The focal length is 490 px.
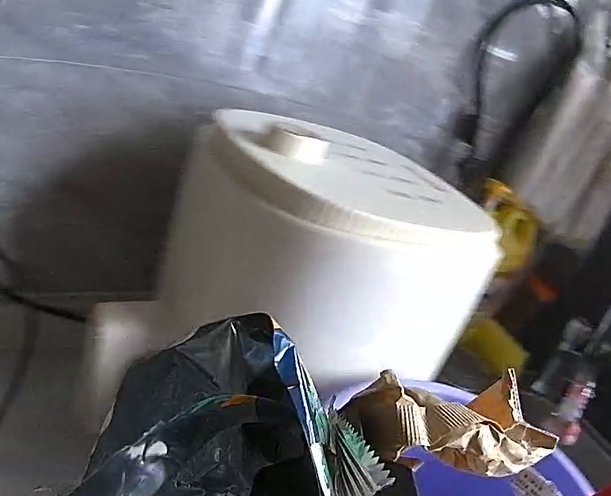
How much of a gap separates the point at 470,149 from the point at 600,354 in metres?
0.407

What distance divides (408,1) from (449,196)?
0.224m

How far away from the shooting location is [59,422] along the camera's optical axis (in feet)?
1.144

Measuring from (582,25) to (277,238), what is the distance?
0.569 m

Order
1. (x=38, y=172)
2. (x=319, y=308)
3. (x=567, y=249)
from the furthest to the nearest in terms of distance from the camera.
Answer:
(x=567, y=249) > (x=38, y=172) > (x=319, y=308)

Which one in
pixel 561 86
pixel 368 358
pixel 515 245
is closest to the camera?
pixel 368 358

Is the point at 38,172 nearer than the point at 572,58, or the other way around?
the point at 38,172

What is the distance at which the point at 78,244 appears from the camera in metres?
0.402

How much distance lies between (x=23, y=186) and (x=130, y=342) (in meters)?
0.167

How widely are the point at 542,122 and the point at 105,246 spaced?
0.529 metres

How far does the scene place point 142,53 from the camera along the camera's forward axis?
0.348 m

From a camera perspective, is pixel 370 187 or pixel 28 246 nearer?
pixel 370 187

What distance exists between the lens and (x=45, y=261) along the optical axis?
1.286 ft

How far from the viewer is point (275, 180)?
24.8 centimetres

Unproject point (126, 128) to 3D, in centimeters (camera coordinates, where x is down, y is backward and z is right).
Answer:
(-10.0, -37.4, -14.6)

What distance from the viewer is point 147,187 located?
0.411 m

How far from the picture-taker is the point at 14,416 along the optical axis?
1.093 ft

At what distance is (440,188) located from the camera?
0.359 meters

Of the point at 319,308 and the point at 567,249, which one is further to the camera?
the point at 567,249

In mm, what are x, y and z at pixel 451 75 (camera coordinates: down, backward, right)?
(-195, -505, 159)

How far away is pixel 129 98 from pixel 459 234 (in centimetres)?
27.0

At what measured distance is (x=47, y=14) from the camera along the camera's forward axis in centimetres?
29.2

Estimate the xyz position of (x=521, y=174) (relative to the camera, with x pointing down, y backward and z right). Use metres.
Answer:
(-0.099, -0.576, 0.271)
